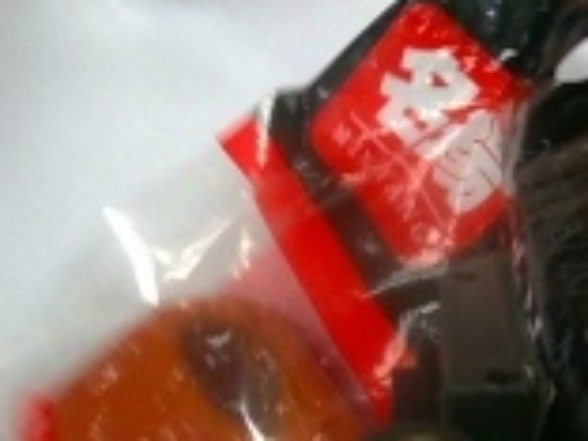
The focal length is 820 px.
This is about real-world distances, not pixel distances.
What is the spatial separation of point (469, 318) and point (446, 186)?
0.025m

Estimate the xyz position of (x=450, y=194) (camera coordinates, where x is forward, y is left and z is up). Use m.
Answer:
(0.108, -0.021, 0.003)

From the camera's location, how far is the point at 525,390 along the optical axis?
7.7 centimetres

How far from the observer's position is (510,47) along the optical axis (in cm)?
11.0

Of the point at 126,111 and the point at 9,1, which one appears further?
the point at 9,1

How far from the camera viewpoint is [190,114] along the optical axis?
200 millimetres

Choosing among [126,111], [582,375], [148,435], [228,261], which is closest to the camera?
[582,375]

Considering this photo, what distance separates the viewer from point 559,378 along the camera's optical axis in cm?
8.4

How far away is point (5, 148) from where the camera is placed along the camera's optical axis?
20.9 centimetres

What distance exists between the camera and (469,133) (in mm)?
110

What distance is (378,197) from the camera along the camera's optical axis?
0.114 meters

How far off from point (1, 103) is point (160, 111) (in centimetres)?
4.3

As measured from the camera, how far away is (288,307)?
11.3 cm

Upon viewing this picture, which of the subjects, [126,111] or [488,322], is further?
[126,111]

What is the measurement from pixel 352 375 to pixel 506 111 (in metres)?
0.041

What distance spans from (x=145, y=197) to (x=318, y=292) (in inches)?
3.43

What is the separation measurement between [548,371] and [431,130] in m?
0.042

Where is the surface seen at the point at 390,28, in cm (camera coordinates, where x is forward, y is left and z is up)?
(12.3, -1.5, 2.8)

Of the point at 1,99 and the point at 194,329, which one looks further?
the point at 1,99

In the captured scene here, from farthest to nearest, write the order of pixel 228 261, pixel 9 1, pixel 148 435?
pixel 9 1, pixel 228 261, pixel 148 435

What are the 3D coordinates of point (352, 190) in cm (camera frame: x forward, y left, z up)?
(11.7, -0.9, 0.4)

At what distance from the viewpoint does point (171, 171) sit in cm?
19.1
